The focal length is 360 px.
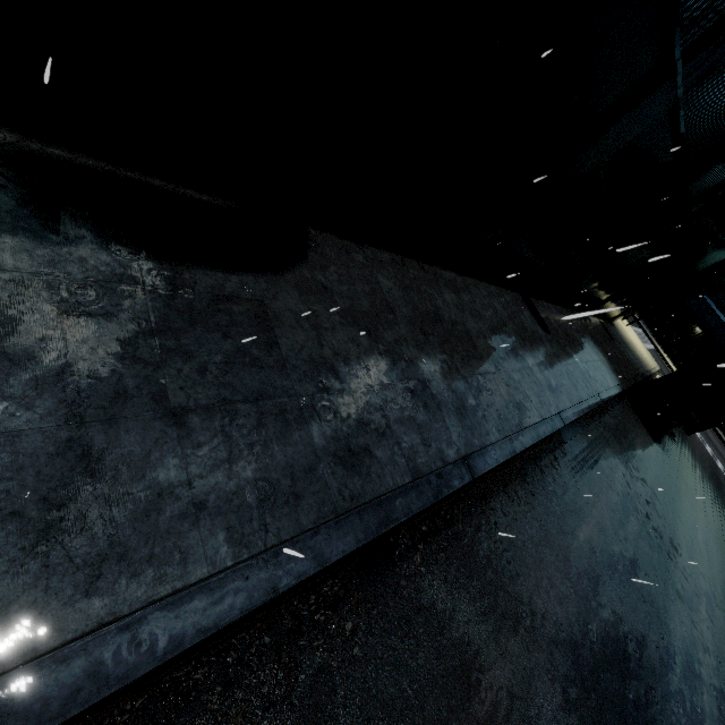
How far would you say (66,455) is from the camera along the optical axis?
235cm

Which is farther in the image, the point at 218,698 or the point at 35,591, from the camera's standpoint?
the point at 218,698

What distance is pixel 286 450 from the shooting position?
344 centimetres

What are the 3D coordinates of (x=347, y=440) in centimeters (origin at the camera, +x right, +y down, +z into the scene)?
(-17, 86, 401)

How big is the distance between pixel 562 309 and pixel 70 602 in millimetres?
18184

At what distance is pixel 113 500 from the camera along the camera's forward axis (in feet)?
7.88

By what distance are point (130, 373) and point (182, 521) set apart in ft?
3.99

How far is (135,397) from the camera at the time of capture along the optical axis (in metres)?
2.80

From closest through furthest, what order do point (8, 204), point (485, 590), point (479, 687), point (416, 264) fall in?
point (8, 204) → point (479, 687) → point (485, 590) → point (416, 264)

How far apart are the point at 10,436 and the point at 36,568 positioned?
0.80m

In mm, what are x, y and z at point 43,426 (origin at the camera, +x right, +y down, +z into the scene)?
(-2069, 415, 2352)

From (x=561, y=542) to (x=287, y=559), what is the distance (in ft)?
19.0

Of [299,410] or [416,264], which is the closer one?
[299,410]

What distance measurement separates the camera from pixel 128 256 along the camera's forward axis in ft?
11.0

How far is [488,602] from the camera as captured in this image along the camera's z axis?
15.1ft

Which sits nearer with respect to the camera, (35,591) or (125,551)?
(35,591)

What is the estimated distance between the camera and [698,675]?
24.7 feet

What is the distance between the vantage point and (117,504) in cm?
240

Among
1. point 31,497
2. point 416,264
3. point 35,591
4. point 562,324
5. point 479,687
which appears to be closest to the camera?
point 35,591

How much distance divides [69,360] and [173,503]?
1.28 metres

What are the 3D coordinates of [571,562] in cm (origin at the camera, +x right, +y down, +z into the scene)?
(370, 354, 642)

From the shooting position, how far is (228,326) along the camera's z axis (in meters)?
3.71

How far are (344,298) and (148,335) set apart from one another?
2832 mm
